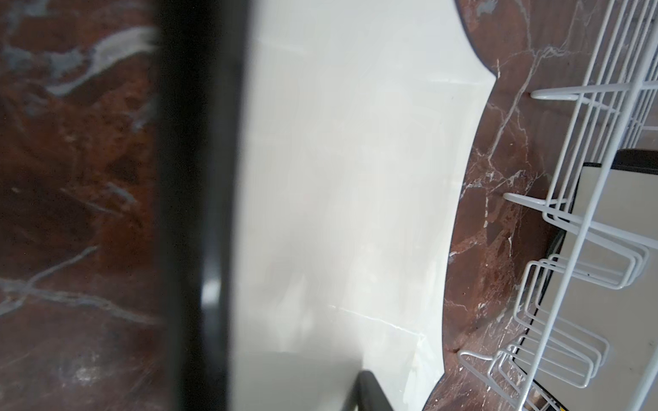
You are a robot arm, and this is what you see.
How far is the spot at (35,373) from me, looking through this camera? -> 87 mm.
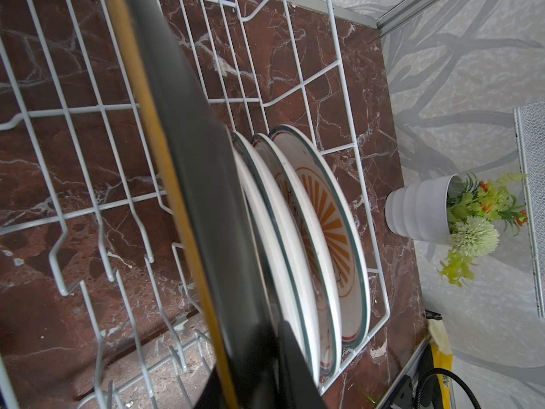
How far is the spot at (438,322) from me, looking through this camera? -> 624 mm.
